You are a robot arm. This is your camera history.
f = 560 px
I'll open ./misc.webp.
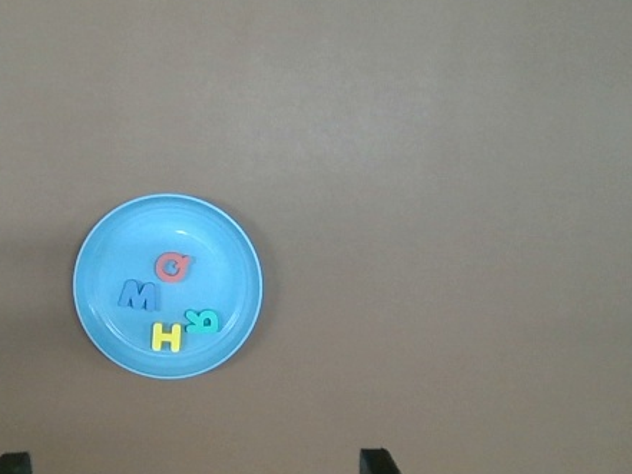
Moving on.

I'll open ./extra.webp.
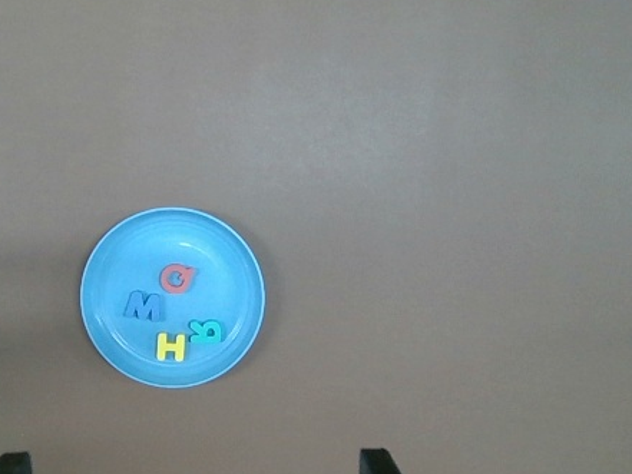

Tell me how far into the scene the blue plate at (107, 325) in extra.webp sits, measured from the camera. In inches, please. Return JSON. {"estimate_in": 23.9}
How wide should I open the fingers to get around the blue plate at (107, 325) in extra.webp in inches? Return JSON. {"estimate_in": 7.8}
